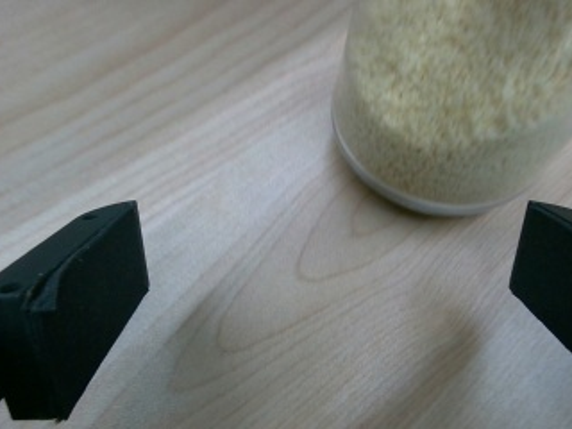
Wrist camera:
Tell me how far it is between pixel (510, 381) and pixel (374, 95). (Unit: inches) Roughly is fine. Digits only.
4

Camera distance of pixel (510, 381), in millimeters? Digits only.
126

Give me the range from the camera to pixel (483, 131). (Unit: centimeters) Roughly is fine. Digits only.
12

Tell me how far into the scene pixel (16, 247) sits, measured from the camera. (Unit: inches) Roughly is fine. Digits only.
6

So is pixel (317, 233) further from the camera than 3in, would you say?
yep

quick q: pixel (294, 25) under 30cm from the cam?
yep

